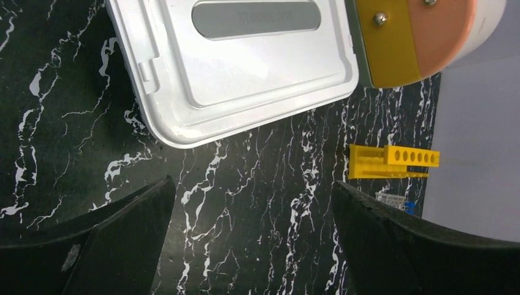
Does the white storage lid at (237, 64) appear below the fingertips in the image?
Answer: No.
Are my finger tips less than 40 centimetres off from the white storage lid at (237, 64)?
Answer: Yes.
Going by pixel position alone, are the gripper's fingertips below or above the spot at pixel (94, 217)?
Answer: Above.
